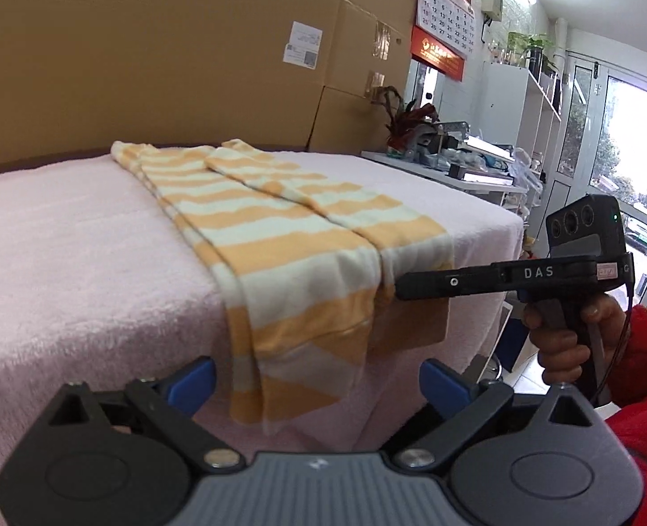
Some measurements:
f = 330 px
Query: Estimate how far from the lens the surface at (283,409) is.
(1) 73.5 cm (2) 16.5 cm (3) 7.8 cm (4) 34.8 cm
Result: (2) 16.5 cm
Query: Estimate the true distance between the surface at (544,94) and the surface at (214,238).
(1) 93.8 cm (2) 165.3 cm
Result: (2) 165.3 cm
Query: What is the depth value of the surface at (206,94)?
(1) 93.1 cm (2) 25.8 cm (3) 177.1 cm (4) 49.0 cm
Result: (4) 49.0 cm
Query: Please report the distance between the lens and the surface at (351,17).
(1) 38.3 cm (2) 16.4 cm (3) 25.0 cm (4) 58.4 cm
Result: (4) 58.4 cm
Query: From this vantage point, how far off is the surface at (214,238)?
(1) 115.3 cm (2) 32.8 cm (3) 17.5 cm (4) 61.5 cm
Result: (3) 17.5 cm
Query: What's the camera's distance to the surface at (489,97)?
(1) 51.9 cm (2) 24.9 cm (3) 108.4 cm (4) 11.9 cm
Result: (3) 108.4 cm
